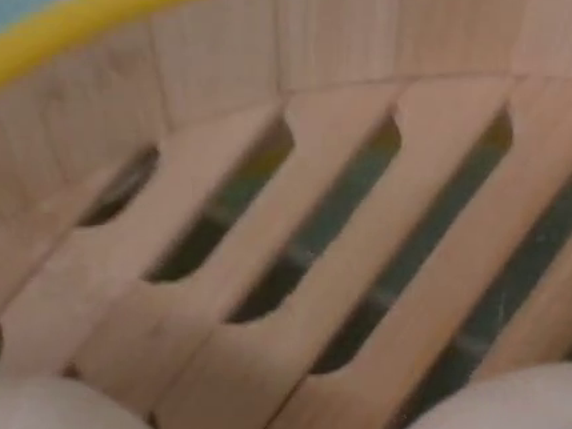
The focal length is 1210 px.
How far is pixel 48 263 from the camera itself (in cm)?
17.0

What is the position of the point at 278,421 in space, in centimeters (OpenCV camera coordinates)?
(-0.1, 2.8, 16.1)

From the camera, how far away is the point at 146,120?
17.4 cm

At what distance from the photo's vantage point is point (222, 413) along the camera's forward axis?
16.2cm

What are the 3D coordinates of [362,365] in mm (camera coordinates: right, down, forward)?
(10, 20, 164)

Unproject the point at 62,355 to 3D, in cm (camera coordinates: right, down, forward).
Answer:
(-3.1, 2.0, 16.6)

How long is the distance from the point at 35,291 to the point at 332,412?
0.148 ft

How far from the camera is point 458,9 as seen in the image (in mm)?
173

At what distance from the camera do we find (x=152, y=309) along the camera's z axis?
0.552 feet

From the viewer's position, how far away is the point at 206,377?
0.164m

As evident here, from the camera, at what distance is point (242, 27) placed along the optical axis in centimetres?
16.9

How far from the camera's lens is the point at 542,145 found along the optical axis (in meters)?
0.174

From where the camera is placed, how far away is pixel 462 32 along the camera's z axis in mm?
174
